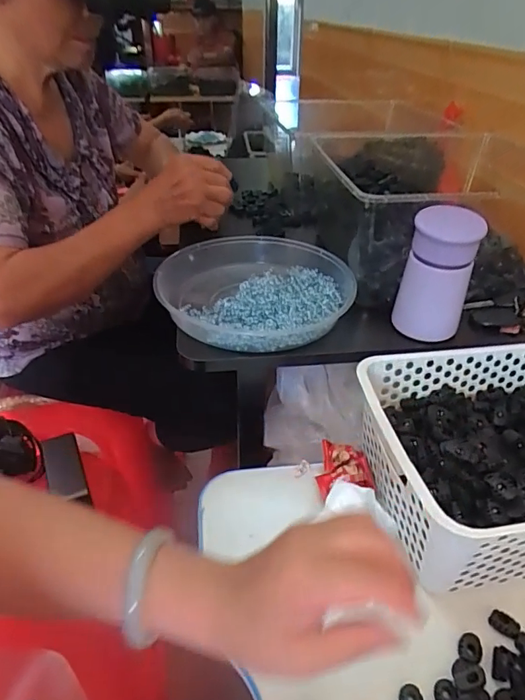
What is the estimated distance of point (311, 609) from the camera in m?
0.255

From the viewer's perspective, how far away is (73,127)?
84.0cm

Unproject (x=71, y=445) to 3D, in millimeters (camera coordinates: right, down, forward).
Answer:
(-305, 152, 773)

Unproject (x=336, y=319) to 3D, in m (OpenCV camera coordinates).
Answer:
(0.085, -0.035, 0.556)

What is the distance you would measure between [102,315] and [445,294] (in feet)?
1.829

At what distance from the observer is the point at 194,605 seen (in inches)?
11.26

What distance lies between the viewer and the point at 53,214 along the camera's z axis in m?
0.749

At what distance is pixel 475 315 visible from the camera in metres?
0.609

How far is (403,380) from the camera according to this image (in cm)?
51.7

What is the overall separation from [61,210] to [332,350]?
50.7 centimetres

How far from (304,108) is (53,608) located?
1347 millimetres

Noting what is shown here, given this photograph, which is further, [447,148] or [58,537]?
[447,148]

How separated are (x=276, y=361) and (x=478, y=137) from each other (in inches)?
25.32

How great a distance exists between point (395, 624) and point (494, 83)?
4.321 ft

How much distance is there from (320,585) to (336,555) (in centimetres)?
1.8

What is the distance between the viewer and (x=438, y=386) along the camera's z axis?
530 mm

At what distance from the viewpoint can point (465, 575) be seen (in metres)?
0.392

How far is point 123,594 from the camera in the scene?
311 mm

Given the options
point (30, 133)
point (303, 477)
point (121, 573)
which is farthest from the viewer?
point (30, 133)

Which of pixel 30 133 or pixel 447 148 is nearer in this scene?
pixel 30 133

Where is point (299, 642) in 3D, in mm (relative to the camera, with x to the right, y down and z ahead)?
(20, 156, 260)

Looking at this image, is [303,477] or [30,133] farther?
[30,133]

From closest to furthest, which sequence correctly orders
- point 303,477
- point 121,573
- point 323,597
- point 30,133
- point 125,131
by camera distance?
point 323,597 → point 121,573 → point 303,477 → point 30,133 → point 125,131
